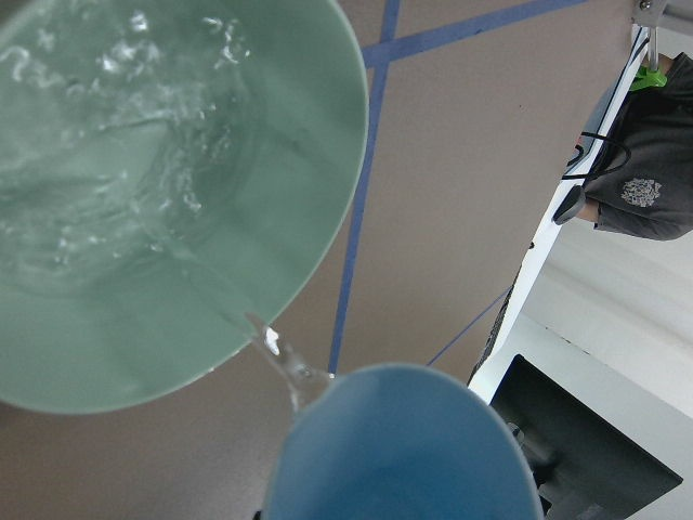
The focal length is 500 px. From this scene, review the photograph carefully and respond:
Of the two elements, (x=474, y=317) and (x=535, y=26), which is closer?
(x=535, y=26)

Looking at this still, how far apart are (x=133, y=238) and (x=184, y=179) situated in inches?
0.99

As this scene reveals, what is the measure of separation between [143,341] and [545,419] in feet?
3.218

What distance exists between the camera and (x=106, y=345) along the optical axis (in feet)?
0.474

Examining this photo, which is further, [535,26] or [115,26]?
[535,26]

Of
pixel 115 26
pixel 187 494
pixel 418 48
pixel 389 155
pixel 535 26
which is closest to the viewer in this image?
pixel 115 26

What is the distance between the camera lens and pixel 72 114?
5.09 inches

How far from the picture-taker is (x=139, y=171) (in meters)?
0.152

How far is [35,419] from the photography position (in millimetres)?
178

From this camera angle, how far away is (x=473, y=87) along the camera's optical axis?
0.303m

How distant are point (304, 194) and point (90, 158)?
6.5cm

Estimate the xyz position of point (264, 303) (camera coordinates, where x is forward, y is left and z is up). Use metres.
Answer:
(0.174, 0.029, -0.016)

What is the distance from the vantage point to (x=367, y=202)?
0.277 m

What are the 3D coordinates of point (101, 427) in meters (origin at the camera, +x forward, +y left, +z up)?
(0.207, 0.102, -0.070)

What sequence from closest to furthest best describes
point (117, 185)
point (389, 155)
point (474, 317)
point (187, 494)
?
point (117, 185) → point (389, 155) → point (187, 494) → point (474, 317)

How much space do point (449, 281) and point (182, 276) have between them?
0.345 meters

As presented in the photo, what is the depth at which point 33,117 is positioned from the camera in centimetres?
12.2

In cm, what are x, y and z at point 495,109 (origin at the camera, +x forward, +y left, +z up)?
(34.5, -10.3, 10.2)

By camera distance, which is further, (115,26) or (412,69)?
(412,69)

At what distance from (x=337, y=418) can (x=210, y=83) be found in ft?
0.357

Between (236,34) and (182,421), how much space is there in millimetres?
188

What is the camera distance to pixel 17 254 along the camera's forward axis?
0.134 m

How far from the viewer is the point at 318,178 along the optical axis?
6.50 inches
